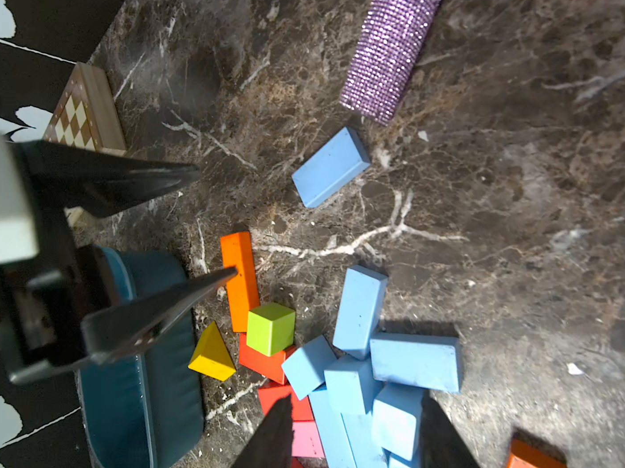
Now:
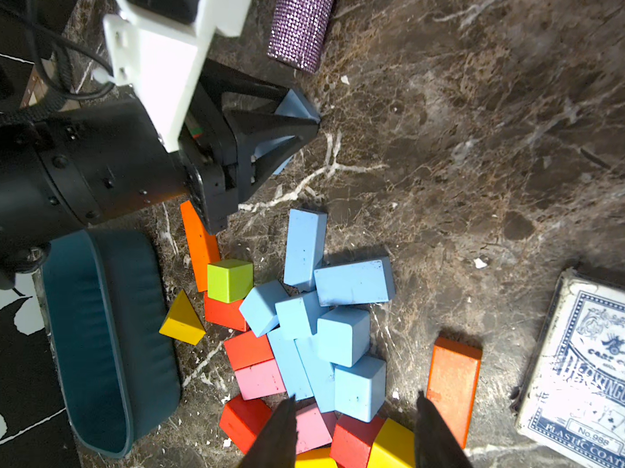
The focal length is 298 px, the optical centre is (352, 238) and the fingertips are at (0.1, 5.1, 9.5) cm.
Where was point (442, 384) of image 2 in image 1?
out of view
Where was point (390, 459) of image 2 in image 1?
out of view
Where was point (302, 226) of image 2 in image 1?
[360, 290]
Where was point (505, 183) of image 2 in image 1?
[617, 287]
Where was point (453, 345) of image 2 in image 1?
[532, 455]
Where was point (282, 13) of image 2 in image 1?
[360, 56]
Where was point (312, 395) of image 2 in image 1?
out of view
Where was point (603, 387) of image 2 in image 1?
out of view
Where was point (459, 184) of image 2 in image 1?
[556, 276]
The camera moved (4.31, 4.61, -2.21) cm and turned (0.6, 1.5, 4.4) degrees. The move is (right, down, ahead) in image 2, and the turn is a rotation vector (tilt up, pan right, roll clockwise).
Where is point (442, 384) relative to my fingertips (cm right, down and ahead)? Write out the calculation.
Match in image 1: out of view, so can't triangulate
Estimated depth ≈ 19.7 cm
Right of the camera ≈ 6.0 cm
Down from the camera ≈ 9.0 cm
Offset = (right, down, depth) - fingertips = (6.0, 9.0, 19.7) - (0.1, 5.1, 9.5) = (5.9, 3.9, 10.2) cm
Would the fingertips close on that exact spot? no
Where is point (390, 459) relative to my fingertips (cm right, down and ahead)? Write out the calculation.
Match in image 1: out of view, so can't triangulate
Estimated depth ≈ 20.4 cm
Right of the camera ≈ 2.6 cm
Down from the camera ≈ 14.1 cm
Offset = (right, down, depth) - fingertips = (2.6, 14.1, 20.4) - (0.1, 5.1, 9.5) = (2.5, 9.0, 10.9) cm
Would the fingertips close on that exact spot? no
